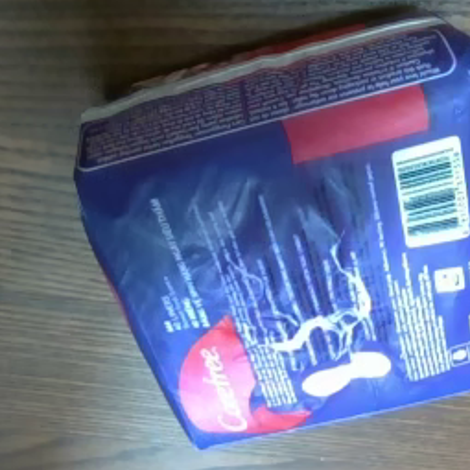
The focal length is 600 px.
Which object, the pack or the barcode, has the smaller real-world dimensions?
The barcode
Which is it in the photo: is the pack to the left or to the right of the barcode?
Left
